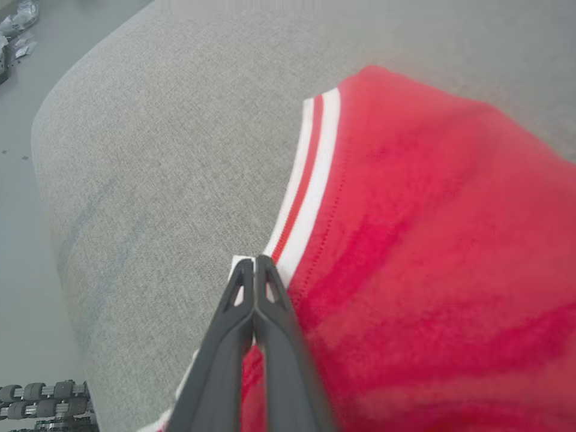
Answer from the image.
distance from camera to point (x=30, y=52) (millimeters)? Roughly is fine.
Depth: 958mm.

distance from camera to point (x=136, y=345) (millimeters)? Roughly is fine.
Depth: 130mm.

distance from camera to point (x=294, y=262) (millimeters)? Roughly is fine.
Depth: 110mm.

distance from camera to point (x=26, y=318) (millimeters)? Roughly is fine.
Depth: 517mm.

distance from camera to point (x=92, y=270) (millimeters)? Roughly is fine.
Depth: 161mm.

